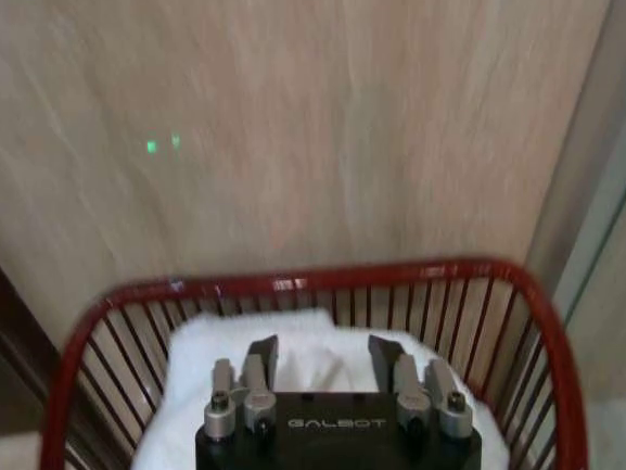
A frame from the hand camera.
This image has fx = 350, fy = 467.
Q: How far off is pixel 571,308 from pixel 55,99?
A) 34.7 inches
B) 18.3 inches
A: B) 18.3 inches
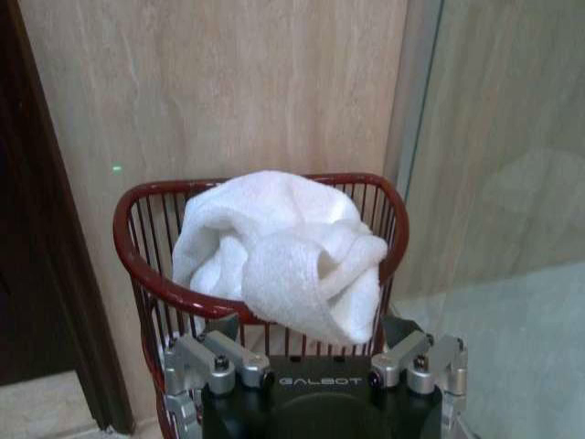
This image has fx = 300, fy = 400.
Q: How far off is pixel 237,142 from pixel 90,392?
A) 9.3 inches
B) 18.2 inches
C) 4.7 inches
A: B) 18.2 inches
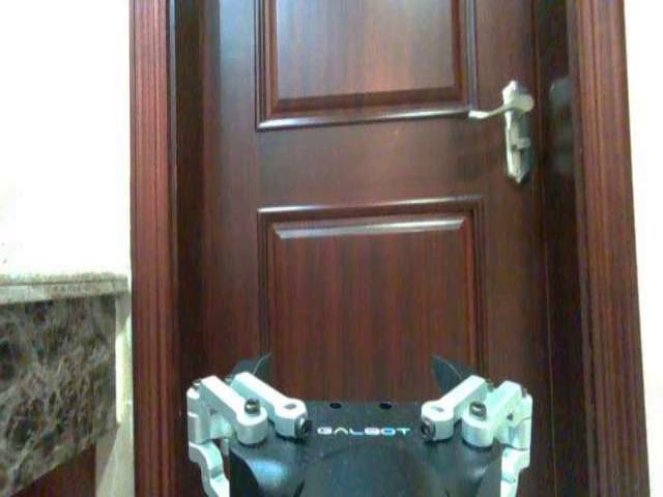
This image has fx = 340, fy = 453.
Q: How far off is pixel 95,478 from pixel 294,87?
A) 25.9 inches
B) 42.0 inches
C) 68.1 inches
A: A) 25.9 inches
